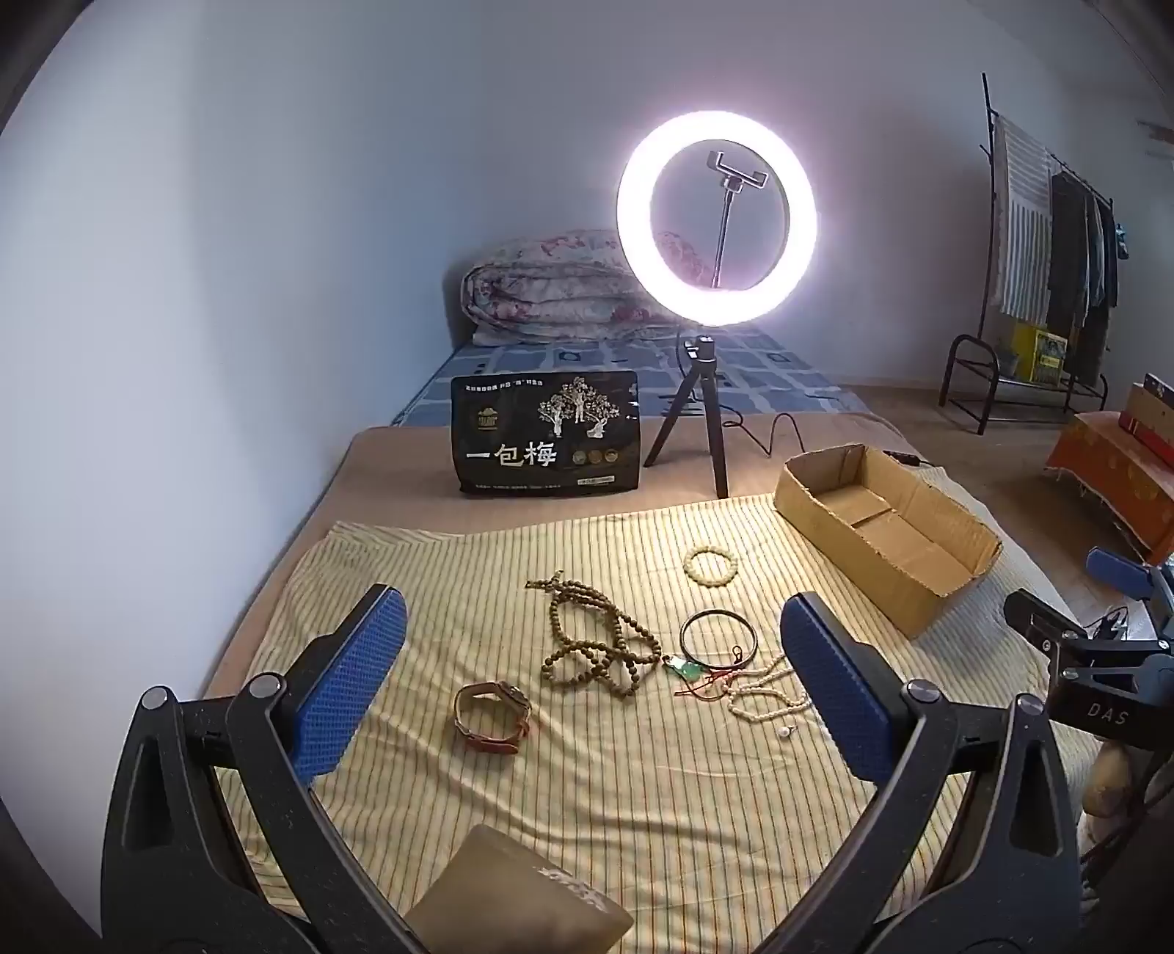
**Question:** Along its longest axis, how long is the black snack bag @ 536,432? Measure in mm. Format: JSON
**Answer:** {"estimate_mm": 233}

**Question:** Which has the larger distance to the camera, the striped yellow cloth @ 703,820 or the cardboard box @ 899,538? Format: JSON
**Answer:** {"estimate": "cardboard box"}

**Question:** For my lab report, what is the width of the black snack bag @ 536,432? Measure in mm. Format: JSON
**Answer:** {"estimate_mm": 151}

